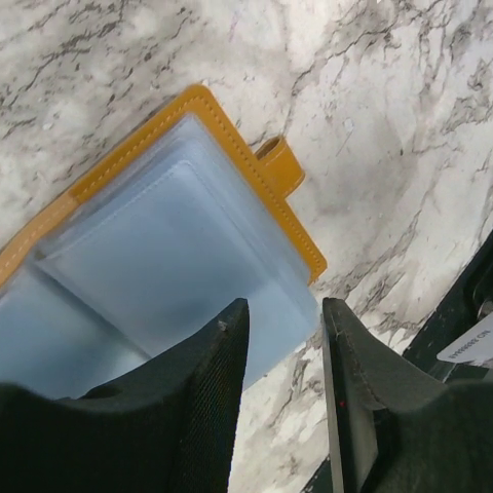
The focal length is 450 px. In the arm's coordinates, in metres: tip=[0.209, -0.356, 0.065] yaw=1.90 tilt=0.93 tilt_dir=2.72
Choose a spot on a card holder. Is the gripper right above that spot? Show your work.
Card holder: pixel (171, 235)
Where the gripper would land: (233, 286)
Error right in the image: about -0.023 m
Error up in the image: about 0.022 m
Image right, in the arm's axes = (cos(yaw), sin(yaw)) = (cos(1.90), sin(1.90)) = (-0.323, 0.946)
Image up, in the arm's axes = (-sin(yaw), cos(yaw)) = (-0.946, -0.323)
Move = error right * image right + error up * image up = -0.023 * (-0.323, 0.946) + 0.022 * (-0.946, -0.323) = (-0.013, -0.029) m
Target = tip + move = (0.209, -0.356) + (-0.013, -0.029) = (0.196, -0.385) m
Distance to move = sqrt((-0.013)^2 + (-0.029)^2) = 0.032 m
Lined up (within 0.02 m)? 0.032 >= 0.02, so no
